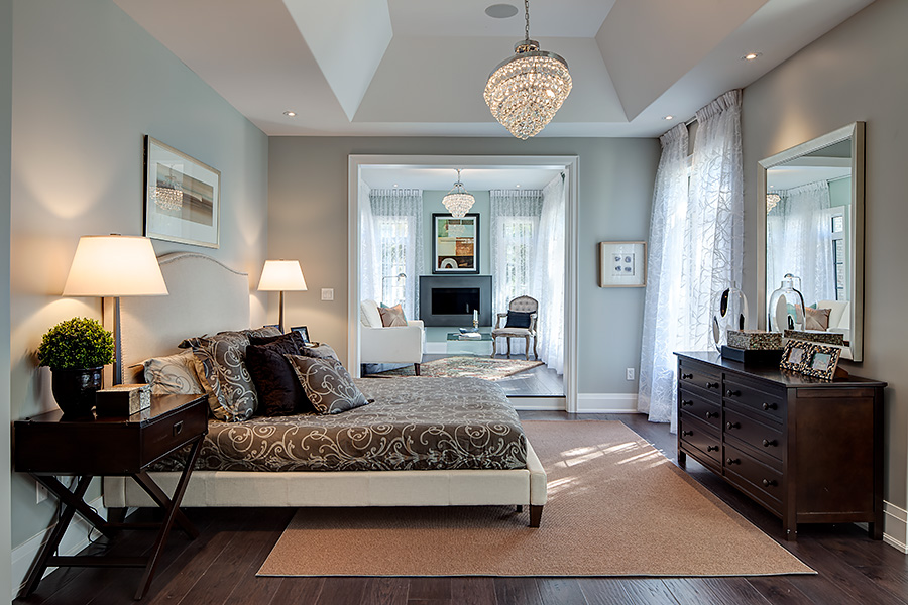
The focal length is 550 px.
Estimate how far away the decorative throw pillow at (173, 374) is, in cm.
271.7
